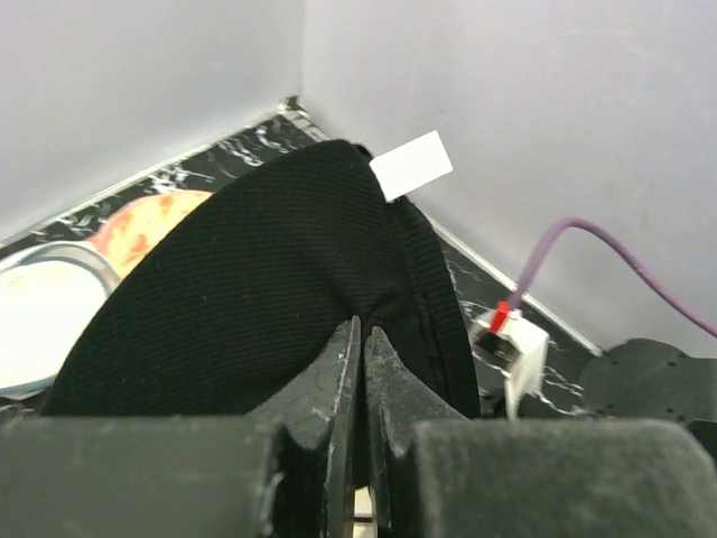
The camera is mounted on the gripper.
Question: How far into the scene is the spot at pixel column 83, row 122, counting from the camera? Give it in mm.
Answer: 640 millimeters

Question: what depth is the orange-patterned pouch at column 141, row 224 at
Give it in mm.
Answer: 633 millimeters

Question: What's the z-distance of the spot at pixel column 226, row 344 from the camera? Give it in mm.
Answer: 149 millimeters

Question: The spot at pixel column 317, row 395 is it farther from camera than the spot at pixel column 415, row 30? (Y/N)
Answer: N

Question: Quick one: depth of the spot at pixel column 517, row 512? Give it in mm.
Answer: 29 millimeters

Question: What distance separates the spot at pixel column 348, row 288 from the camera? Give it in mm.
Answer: 161 millimeters

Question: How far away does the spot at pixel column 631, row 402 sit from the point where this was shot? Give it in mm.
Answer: 235 millimeters

